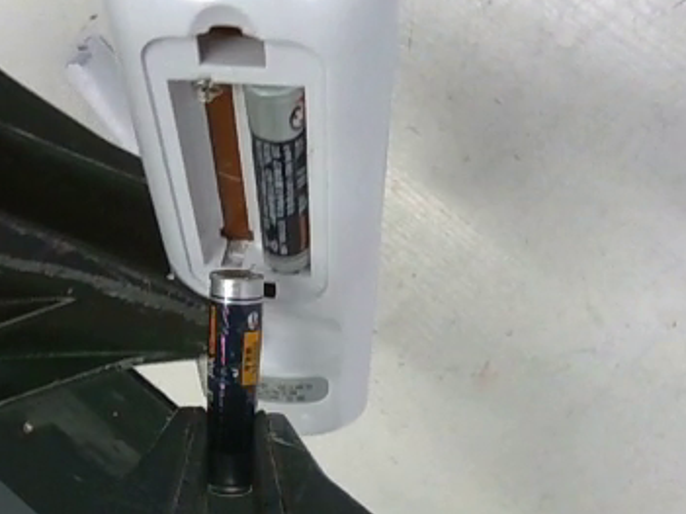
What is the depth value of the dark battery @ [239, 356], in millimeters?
That's 136 millimeters.
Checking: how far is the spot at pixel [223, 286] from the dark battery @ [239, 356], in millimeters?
13 millimeters or so.
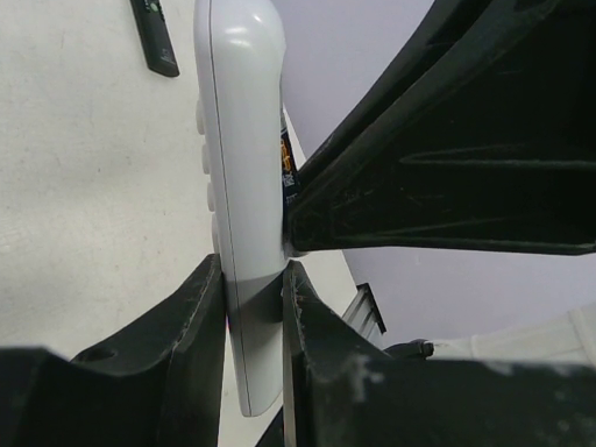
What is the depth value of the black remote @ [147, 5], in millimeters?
That's 449 millimeters.
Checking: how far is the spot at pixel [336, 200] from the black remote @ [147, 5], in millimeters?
426 millimeters or so.
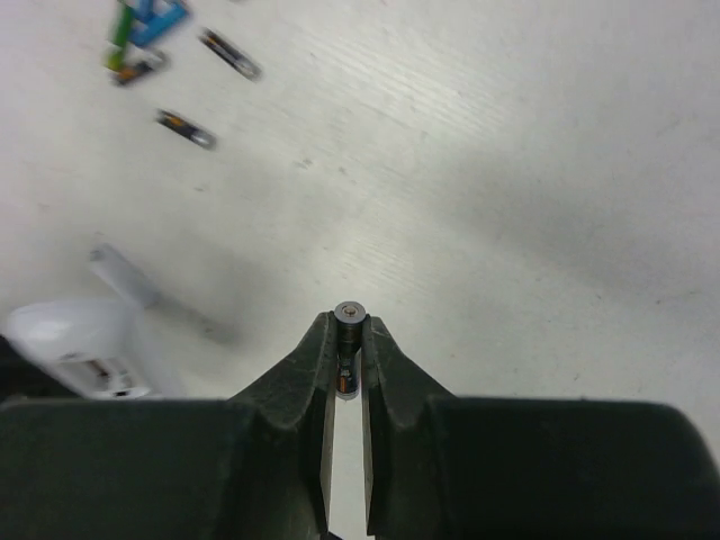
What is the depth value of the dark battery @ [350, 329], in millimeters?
That's 136 millimeters.
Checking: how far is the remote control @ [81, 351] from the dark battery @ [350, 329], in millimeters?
111 millimeters or so.
